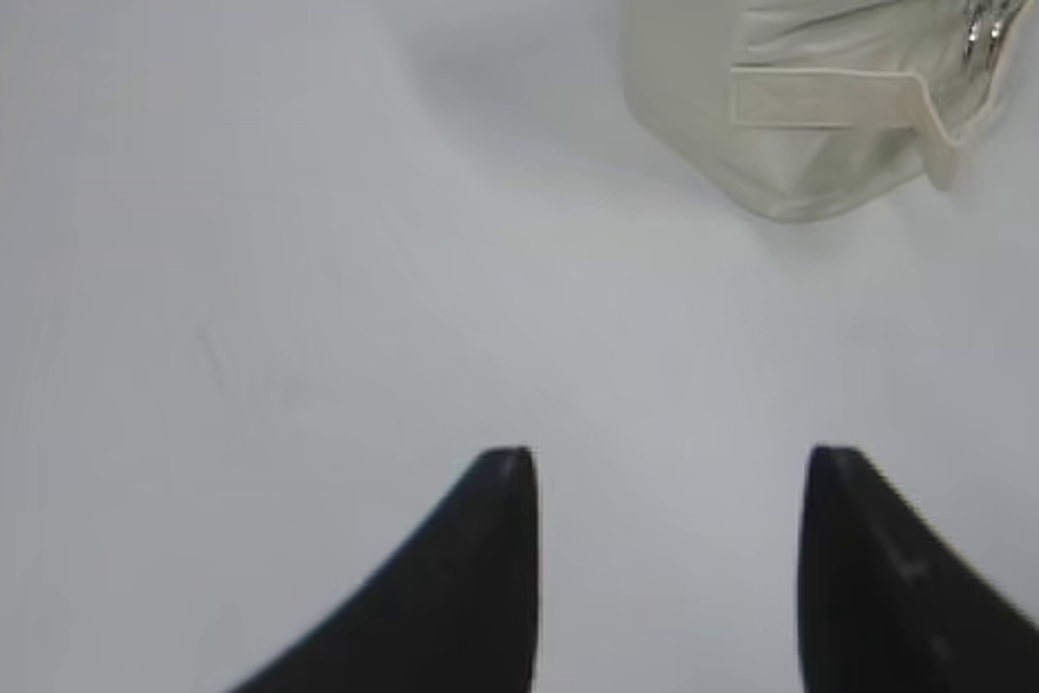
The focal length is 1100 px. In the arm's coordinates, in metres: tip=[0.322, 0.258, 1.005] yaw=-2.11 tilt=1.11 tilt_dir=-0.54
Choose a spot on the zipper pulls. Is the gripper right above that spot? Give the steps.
Zipper pulls: at (993, 14)
Where the gripper would land: below the image
Error right in the image ≈ 0.138 m
Error up in the image ≈ 0.311 m
Image right, in the arm's axes = (cos(yaw), sin(yaw)) = (cos(-2.11), sin(-2.11)) = (-0.513, -0.858)
Image up, in the arm's axes = (-sin(yaw), cos(yaw)) = (0.858, -0.513)
Move = error right × image right + error up × image up = 0.138 × (-0.513, -0.858) + 0.311 × (0.858, -0.513) = (0.196, -0.278) m
Target = tip + move = (0.322, 0.258) + (0.196, -0.278) = (0.518, -0.020) m
Length of the move = √(0.196² + (-0.278)²) = 0.340 m
Lined up (within 0.02 m)? 0.340 ≥ 0.02, so no
